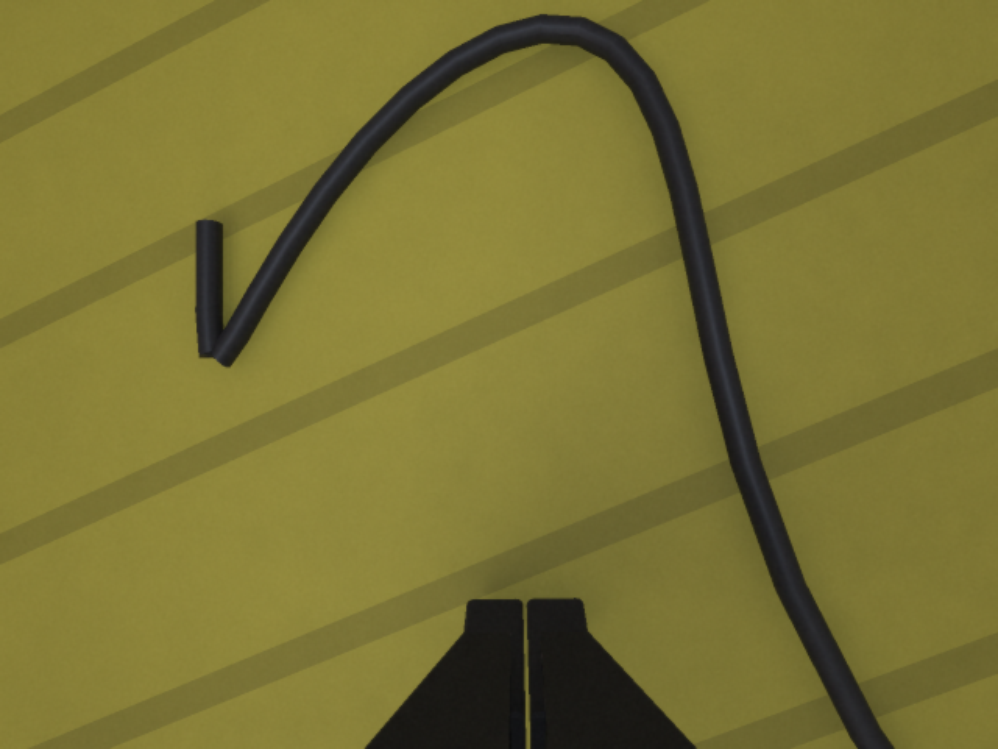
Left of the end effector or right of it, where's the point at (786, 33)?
right
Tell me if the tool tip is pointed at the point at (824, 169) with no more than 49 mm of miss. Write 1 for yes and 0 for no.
0
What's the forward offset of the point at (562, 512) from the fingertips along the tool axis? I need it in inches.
0.4 in
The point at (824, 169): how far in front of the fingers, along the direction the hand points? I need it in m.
0.027 m
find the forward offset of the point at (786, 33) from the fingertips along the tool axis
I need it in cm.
3.7 cm
